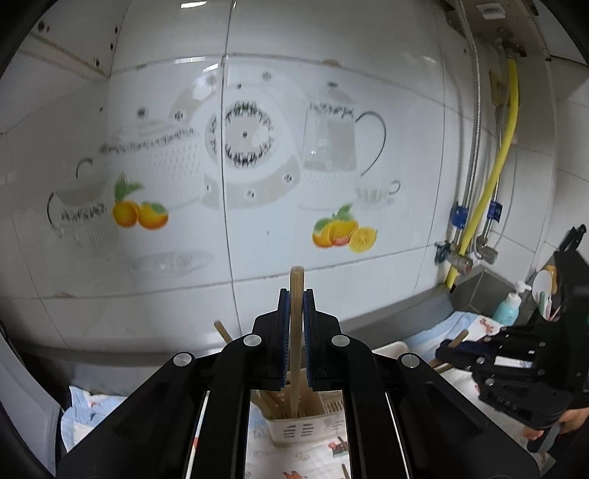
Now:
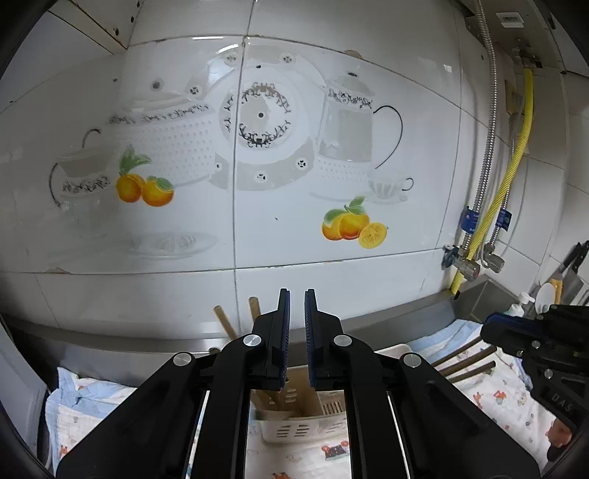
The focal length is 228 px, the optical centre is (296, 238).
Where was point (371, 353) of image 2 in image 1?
on the gripper
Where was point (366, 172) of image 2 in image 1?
[352, 180]
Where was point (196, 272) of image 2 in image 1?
[196, 288]
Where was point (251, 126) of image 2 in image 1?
[237, 146]
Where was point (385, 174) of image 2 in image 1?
[371, 179]
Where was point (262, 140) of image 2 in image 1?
[248, 159]
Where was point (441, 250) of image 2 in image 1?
[433, 246]
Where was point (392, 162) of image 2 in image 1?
[377, 167]
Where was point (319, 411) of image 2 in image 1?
[322, 410]
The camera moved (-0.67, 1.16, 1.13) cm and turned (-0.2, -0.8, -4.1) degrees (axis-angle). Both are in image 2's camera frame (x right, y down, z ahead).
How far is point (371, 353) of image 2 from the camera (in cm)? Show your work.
In image 1: it moves with the camera, so can't triangulate
Depth ~ 7.1 cm
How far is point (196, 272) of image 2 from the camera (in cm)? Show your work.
In image 1: (196, 288)
Lens distortion: too large to triangulate
Depth ~ 23.8 cm
